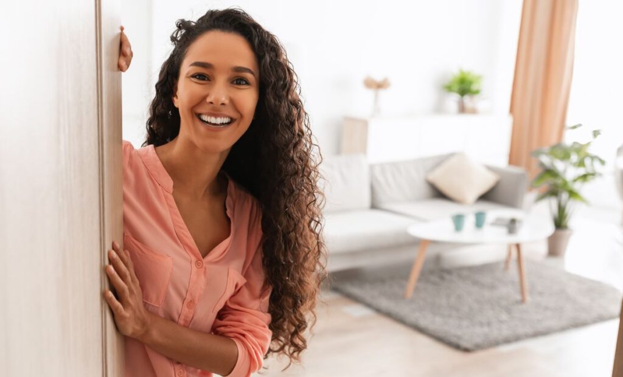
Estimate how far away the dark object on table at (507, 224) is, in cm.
438.3
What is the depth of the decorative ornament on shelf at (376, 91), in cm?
638.3
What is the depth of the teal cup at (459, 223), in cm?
426.6
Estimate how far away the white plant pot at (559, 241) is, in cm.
536.7
